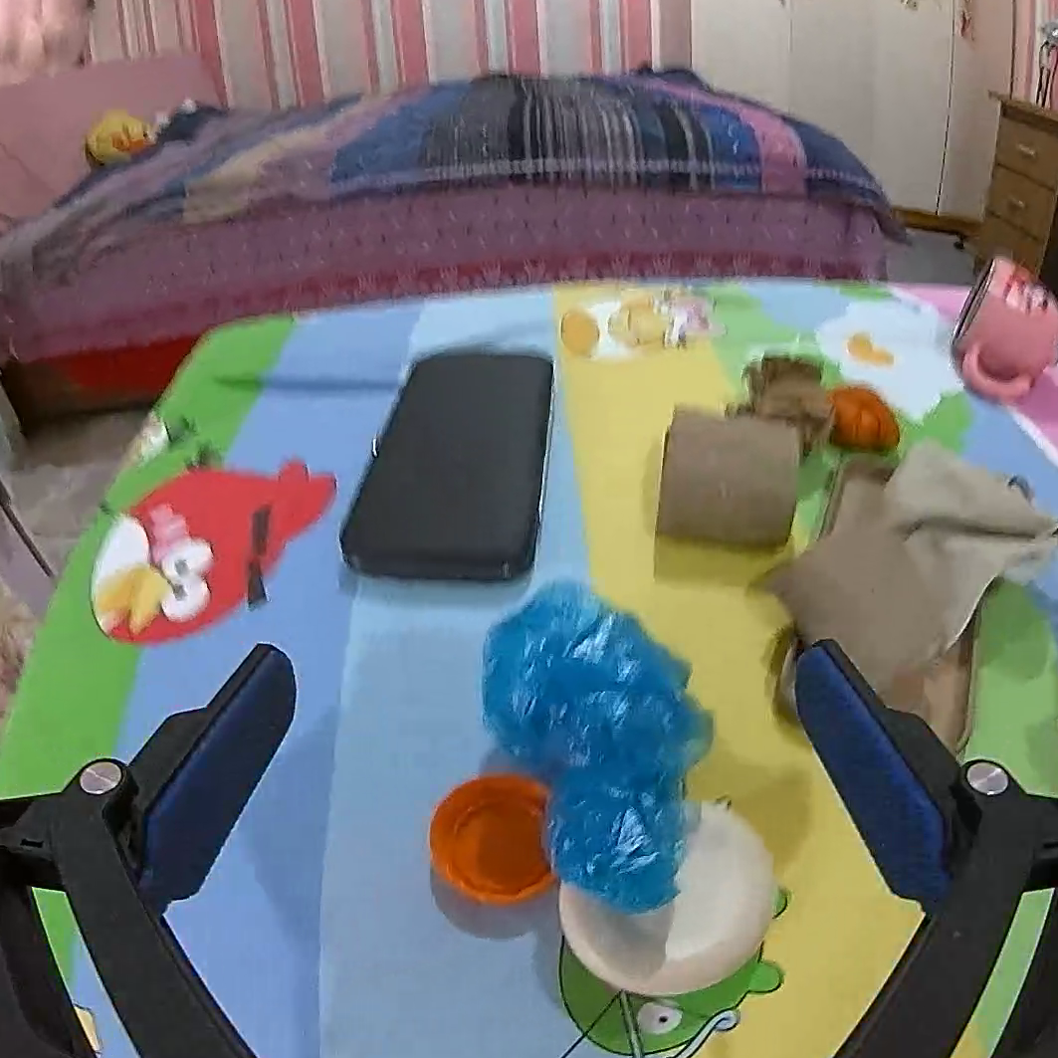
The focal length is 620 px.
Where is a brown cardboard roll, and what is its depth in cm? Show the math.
Location: (726, 476)
Opposite edges: (661, 470), (797, 487)
Apparent span = √((797 − 661)² + (487 − 470)²) = 137 px
Real span ≈ 5.4 cm
Distance from the camera = focal length × real span ÷ apparent span = 620 × 5.4 ÷ 137 = 24.4 cm
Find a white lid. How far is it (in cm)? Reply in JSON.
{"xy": [670, 920], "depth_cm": 12.7}
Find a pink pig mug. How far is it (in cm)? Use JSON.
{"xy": [1015, 332], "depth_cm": 30.5}
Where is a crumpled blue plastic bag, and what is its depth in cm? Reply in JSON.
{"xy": [591, 721], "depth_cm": 14.4}
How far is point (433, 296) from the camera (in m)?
1.075
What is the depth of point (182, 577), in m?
0.246
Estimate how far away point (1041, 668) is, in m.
0.180
